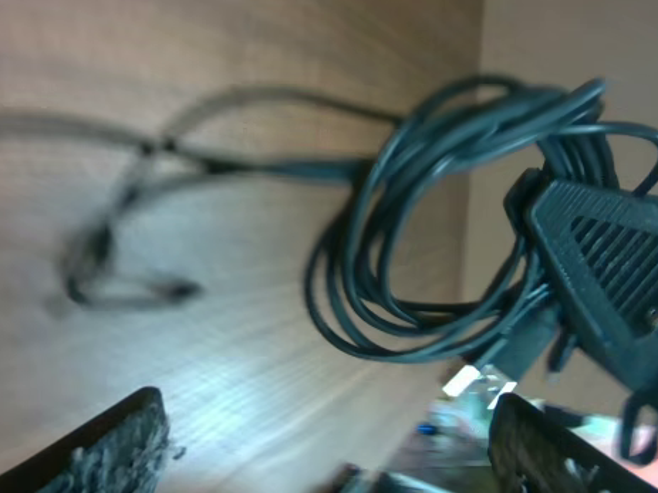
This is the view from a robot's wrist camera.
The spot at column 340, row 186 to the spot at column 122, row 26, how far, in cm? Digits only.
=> 24.6
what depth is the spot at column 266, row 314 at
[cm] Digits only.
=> 38.2
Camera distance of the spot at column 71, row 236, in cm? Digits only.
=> 24.0
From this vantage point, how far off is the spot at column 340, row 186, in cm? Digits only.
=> 45.3
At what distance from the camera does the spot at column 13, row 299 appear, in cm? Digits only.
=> 22.0
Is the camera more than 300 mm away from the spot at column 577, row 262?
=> No
